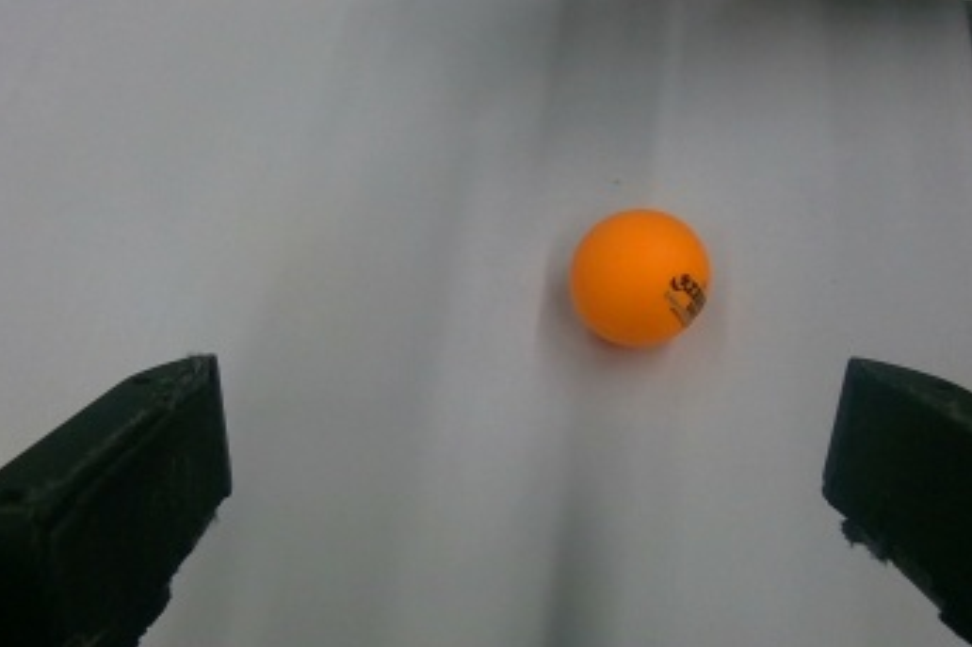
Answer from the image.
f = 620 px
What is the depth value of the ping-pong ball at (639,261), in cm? 16.7 cm
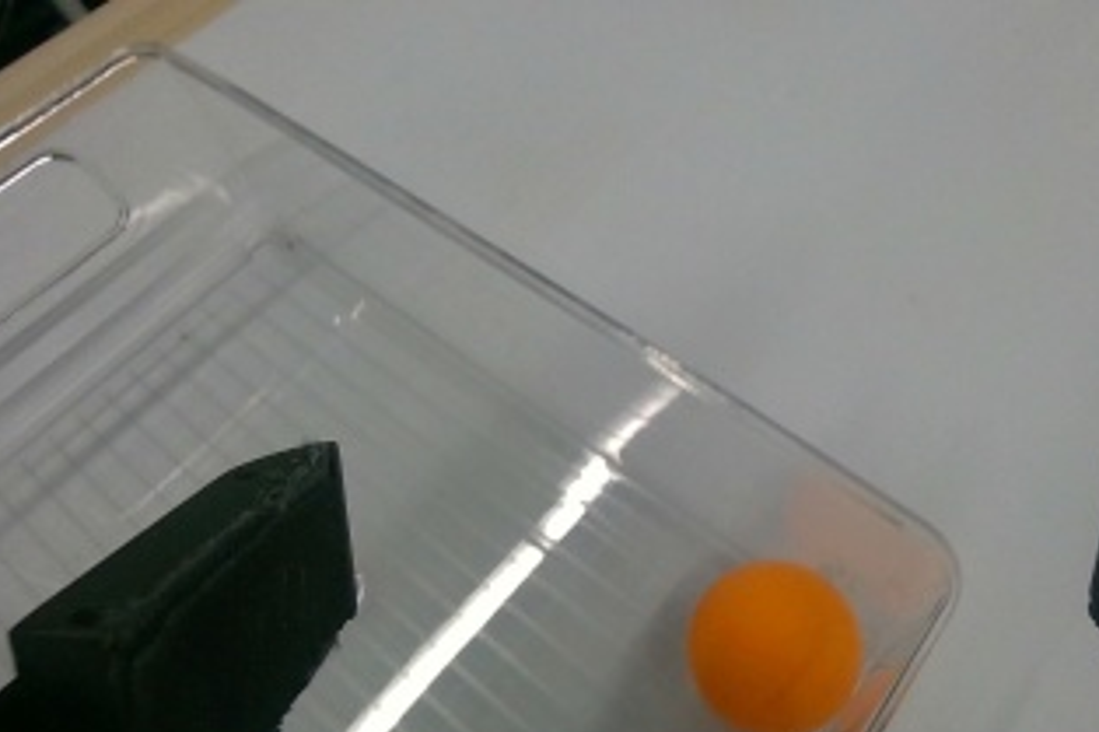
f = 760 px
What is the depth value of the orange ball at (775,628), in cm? 18.1 cm
